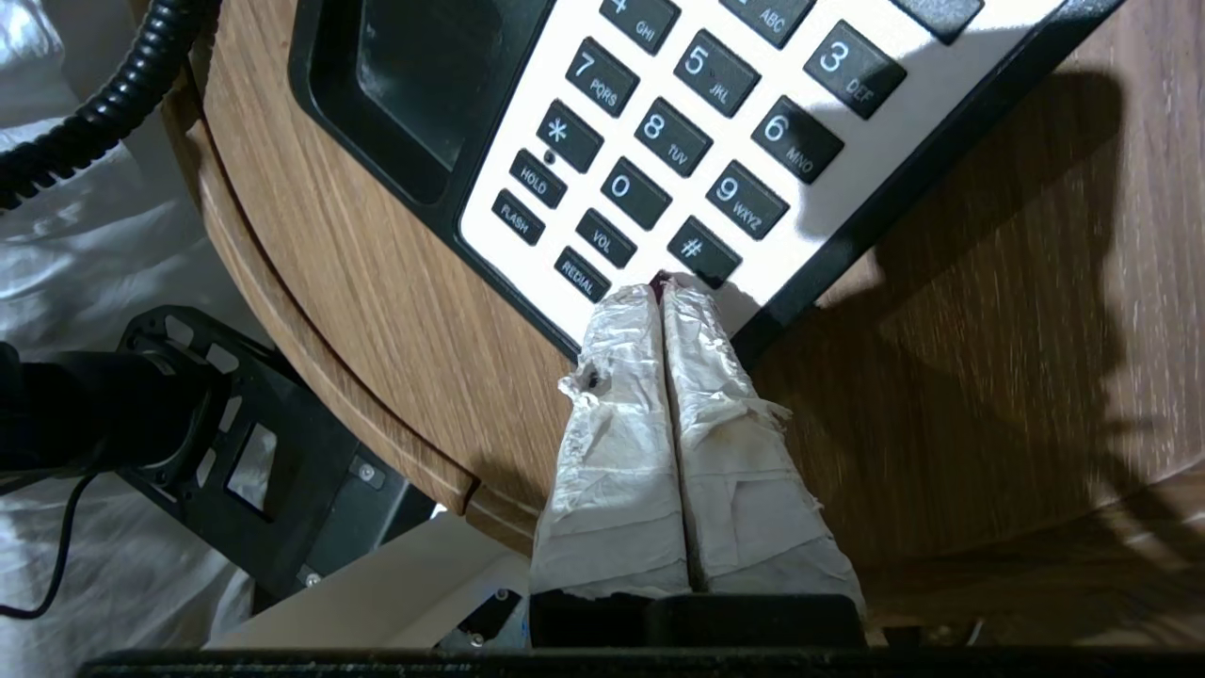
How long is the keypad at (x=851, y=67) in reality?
Approximately 1.5 centimeters
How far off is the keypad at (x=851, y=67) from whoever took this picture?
Approximately 10.3 centimeters
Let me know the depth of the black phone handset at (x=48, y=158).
Approximately 21.8 centimeters
